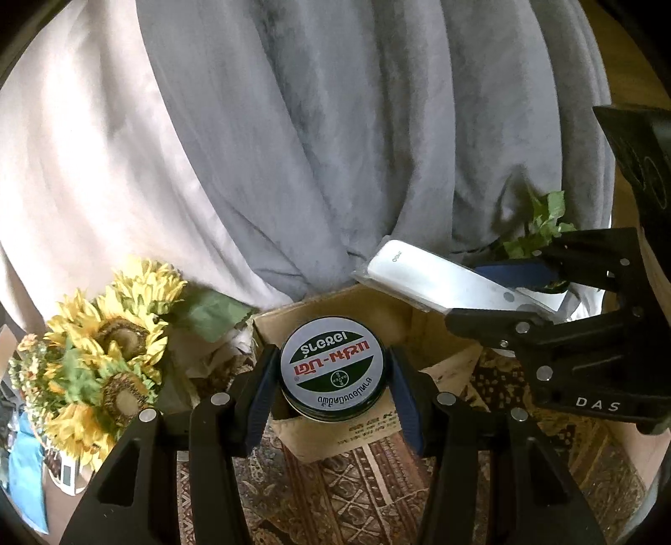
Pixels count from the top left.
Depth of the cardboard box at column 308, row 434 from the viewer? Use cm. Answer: Estimated at 20.9 cm.
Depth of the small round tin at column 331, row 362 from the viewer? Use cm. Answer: Estimated at 10.1 cm.
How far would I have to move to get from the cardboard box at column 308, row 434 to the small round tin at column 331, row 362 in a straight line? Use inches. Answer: 6.0 in
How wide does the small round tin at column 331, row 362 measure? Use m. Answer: I'd say 0.042 m.
